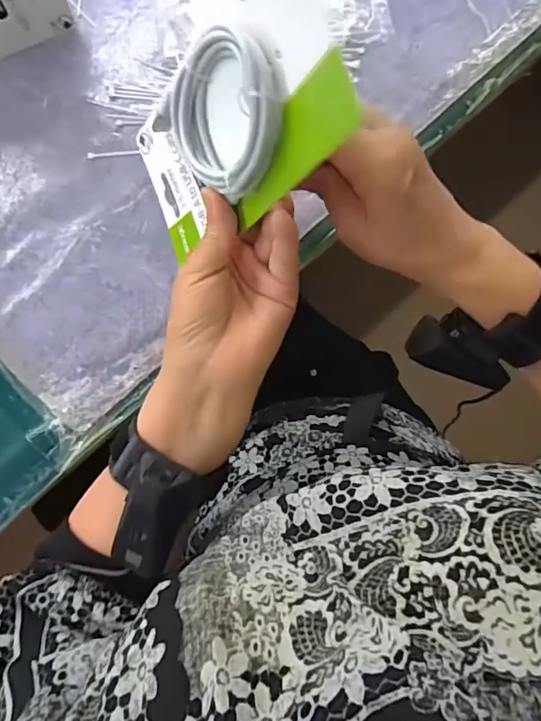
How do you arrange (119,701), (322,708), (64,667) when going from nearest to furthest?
1. (322,708)
2. (119,701)
3. (64,667)

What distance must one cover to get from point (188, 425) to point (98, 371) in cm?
12.1

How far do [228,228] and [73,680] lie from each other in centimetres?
25.4

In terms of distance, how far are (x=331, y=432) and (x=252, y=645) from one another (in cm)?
23.4

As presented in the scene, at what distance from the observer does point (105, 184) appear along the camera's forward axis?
39.4cm

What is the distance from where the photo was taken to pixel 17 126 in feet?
1.28

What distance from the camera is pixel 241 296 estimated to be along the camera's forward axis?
309 mm

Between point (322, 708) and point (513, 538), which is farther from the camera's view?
point (513, 538)

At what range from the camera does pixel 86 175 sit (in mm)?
393

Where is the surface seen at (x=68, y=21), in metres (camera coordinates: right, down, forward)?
(-0.164, -0.275, 0.389)

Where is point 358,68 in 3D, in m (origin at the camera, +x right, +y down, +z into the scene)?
(0.073, -0.245, 0.414)

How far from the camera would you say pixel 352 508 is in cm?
26.9

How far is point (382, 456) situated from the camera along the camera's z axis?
37.0 cm

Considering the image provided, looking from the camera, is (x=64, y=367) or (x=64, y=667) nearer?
(x=64, y=667)

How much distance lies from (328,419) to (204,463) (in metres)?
0.18

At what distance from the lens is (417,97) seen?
42.4cm

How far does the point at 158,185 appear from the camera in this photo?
1.096ft

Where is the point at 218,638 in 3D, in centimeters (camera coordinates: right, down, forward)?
(-2.2, 11.7, 22.3)

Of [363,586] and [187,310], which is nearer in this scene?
[363,586]

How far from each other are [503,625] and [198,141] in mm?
272

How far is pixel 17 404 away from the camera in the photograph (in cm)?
38.3

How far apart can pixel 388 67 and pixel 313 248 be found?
0.17 metres

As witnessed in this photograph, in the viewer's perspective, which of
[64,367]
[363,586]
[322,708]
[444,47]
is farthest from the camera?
[444,47]
